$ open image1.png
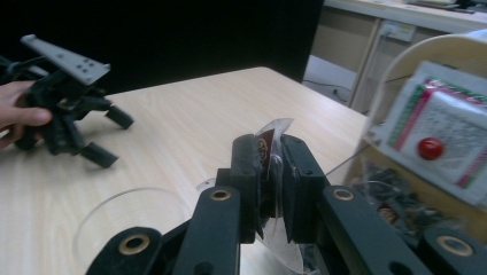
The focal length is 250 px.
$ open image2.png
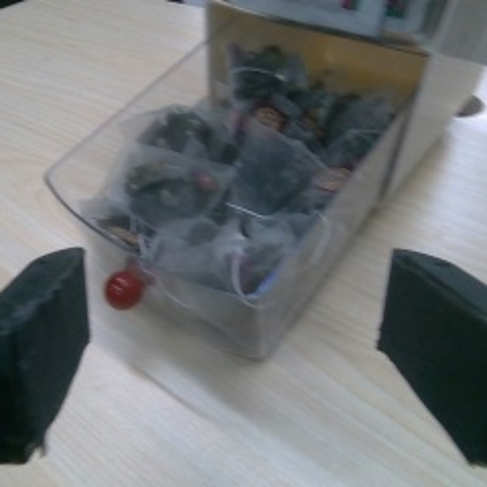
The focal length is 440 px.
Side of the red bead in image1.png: right.
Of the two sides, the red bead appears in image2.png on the left.
